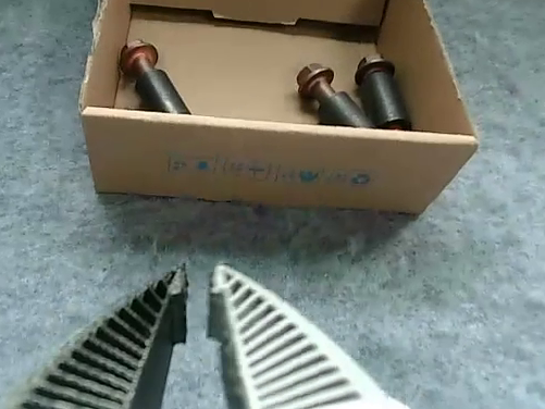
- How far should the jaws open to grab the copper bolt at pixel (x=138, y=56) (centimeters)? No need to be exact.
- 2 centimeters
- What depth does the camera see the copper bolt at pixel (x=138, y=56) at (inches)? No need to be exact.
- 10 inches
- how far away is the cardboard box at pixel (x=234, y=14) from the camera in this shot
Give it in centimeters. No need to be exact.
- 29 centimeters
